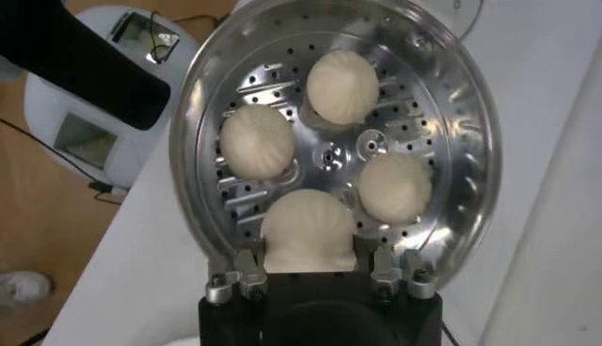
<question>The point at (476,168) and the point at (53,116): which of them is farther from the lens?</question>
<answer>point at (53,116)</answer>
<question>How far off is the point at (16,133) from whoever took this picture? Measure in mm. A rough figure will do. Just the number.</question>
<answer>1158</answer>
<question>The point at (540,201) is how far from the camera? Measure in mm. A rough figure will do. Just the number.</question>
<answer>524</answer>
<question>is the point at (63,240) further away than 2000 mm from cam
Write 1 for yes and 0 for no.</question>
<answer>0</answer>
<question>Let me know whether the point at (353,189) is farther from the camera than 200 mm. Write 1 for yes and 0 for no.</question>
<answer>1</answer>
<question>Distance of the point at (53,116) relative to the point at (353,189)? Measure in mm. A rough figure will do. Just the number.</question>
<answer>1042</answer>
